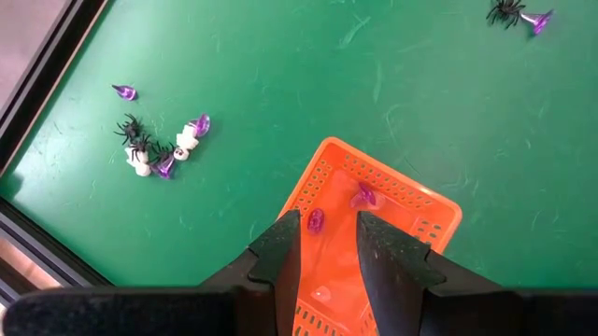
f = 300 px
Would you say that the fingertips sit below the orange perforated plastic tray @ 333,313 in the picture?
no

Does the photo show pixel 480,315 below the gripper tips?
yes

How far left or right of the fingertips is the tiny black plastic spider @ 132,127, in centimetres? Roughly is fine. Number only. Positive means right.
-19

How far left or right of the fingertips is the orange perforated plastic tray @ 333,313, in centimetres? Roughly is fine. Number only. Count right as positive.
2

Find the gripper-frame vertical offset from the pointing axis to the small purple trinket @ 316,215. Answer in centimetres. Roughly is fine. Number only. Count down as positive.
8

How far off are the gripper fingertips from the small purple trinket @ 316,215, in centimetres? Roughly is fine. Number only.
17

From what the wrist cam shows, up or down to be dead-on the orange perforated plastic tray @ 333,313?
down

